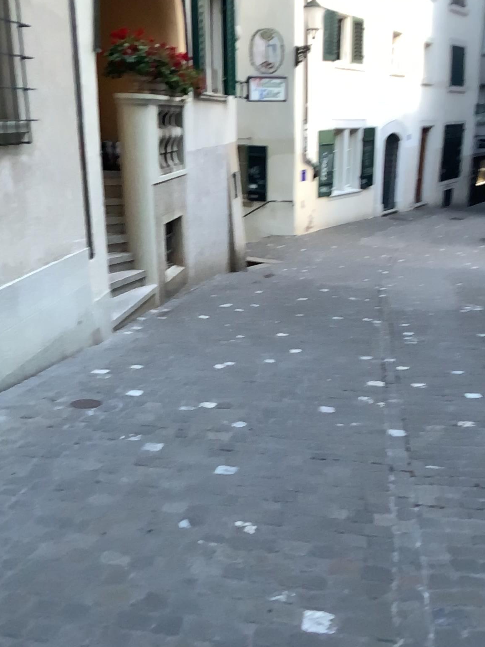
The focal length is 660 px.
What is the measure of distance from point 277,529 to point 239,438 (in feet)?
3.30

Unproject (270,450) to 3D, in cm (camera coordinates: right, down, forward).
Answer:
(15, 66, 344)

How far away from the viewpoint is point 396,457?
11.2 feet

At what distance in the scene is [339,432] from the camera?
376cm

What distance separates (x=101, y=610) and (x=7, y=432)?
172 centimetres

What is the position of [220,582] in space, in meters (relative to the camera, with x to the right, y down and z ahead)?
(-0.07, 0.86, 2.23)

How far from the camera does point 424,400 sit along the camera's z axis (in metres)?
4.34

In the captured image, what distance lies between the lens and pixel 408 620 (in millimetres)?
2067

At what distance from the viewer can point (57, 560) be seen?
232 centimetres

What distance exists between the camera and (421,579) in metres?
2.29

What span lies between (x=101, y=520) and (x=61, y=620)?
633mm

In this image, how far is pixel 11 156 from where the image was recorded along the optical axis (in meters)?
4.08

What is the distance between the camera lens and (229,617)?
2.05 metres

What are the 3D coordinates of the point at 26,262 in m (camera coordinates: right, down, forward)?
(-1.41, -0.40, 4.34)

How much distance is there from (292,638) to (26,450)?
5.99 feet

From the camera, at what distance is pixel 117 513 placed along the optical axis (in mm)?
2683
